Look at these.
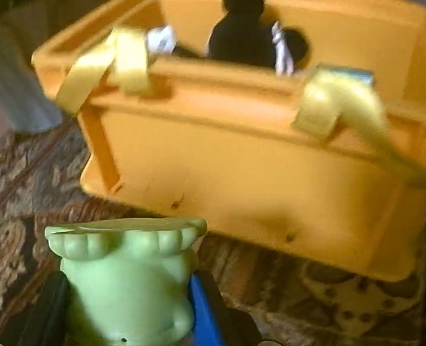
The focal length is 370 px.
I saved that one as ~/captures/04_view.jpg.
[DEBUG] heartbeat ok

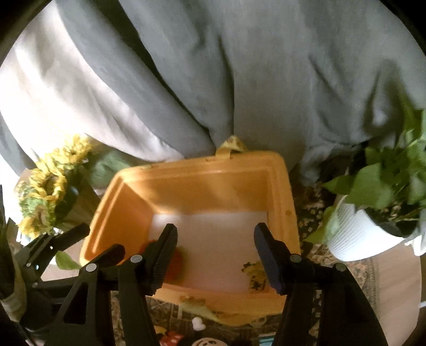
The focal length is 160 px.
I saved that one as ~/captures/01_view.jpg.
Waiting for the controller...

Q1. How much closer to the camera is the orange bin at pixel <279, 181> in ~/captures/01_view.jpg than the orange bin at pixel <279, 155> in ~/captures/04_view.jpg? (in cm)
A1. 3.5

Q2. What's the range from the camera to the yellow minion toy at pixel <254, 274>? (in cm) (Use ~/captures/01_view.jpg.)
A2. 20.7

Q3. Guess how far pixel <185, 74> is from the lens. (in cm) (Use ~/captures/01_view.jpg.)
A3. 16.9

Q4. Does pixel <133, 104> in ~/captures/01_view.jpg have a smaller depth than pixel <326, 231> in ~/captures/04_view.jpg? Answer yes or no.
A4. yes

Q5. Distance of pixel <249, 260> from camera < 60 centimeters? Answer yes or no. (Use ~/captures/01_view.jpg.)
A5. yes

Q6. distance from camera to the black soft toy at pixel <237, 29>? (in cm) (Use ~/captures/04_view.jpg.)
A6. 28.8

